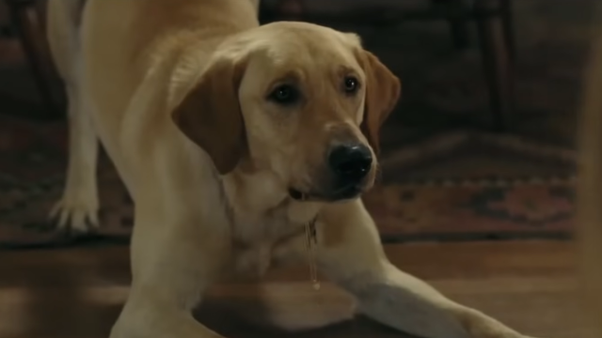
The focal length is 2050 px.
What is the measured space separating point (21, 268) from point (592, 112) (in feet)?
8.61

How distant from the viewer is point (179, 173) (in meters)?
3.07

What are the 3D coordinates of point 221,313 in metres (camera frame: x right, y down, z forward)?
(-0.14, 0.25, 3.54)

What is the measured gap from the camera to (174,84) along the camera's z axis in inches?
125

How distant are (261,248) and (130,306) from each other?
0.25 meters

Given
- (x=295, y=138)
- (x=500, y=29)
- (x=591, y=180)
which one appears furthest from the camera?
(x=500, y=29)

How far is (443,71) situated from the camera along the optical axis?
19.0 feet

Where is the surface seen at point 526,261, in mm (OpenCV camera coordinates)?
(424, 175, 3865)

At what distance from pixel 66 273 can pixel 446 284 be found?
704mm

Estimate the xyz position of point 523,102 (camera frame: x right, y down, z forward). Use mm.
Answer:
(586, -175, 5406)

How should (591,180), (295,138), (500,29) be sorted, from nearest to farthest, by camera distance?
(591,180) < (295,138) < (500,29)

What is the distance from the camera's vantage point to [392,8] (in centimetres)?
555

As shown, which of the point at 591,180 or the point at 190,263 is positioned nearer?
the point at 591,180

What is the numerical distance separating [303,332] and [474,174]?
4.14 ft

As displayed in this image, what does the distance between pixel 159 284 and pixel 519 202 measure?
4.89 feet

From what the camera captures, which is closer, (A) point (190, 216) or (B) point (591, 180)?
(B) point (591, 180)

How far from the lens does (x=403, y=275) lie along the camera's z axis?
3.31 meters

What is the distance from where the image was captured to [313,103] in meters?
2.78

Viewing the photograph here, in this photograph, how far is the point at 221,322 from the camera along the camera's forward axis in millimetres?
3469

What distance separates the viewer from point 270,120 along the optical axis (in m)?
2.80

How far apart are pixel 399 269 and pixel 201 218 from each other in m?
0.60

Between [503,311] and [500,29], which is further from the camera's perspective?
[500,29]

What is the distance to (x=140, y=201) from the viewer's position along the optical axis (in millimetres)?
3264
